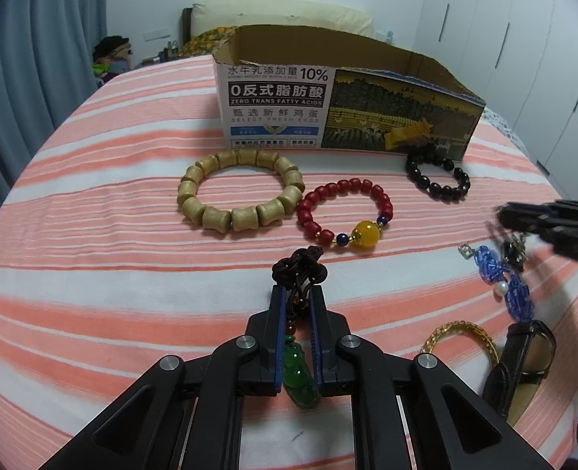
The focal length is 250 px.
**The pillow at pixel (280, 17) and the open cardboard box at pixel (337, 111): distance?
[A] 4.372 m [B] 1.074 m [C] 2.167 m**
C

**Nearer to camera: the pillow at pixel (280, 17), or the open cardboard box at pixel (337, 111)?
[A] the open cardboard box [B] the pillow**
A

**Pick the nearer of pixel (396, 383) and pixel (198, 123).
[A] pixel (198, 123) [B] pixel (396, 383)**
B

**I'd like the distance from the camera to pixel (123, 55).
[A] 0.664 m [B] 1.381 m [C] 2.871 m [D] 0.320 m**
B

